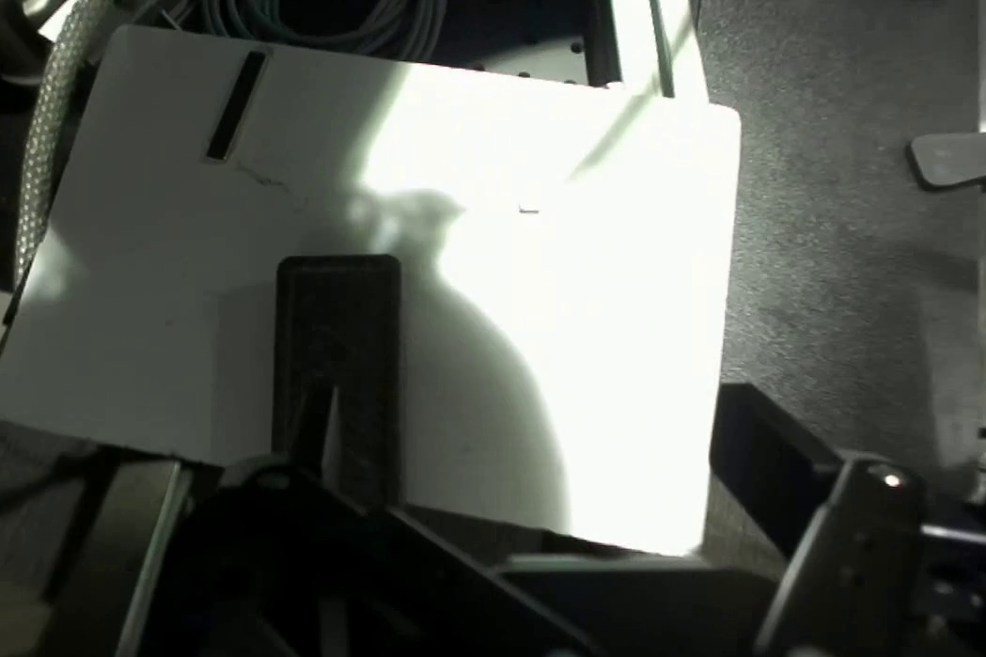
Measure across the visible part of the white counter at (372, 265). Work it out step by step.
Physical size ≈ 30.0 cm
Endpoints: (54, 202), (722, 334)
Size in pixels = √((722 - 54)² + (334 - 202)²) = 681 px
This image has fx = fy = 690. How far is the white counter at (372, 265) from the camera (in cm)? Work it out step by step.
Distance from the camera = focal length × physical size / size in pixels = 690 × 30.0 / 681 = 30.4 cm
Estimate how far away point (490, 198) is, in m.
0.306
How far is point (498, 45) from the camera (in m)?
0.378
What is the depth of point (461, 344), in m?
0.290
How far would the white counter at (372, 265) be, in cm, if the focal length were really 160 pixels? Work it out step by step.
Distance from the camera = focal length × physical size / size in pixels = 160 × 30.0 / 681 = 7.0 cm
